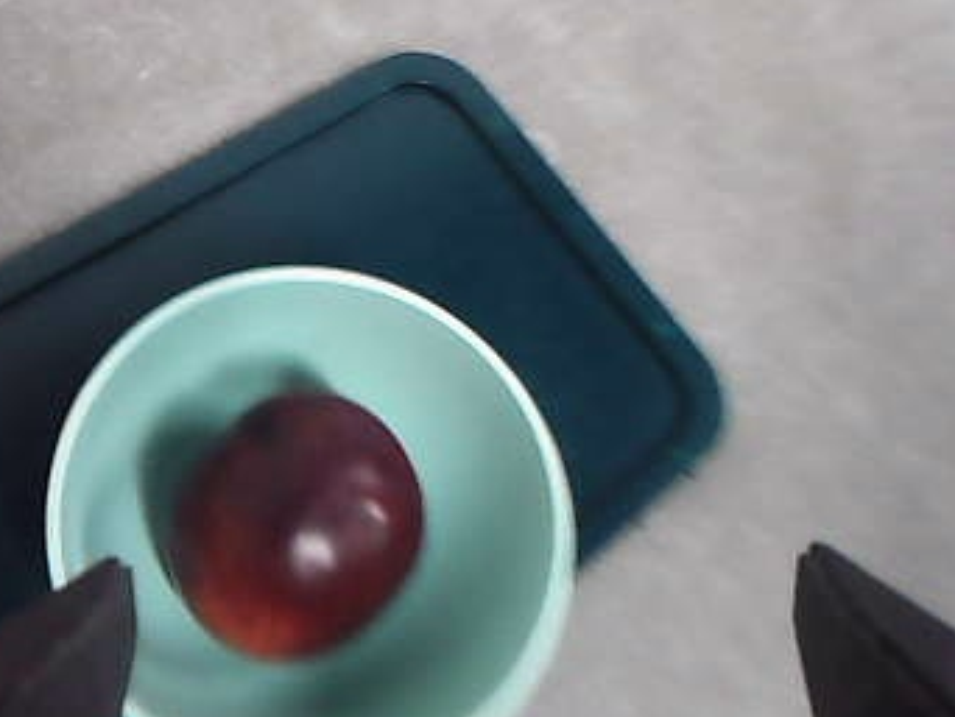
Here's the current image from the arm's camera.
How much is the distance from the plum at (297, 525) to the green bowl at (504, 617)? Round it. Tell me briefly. Close to 2 inches.
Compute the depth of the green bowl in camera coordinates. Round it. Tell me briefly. Looks like 12 inches.
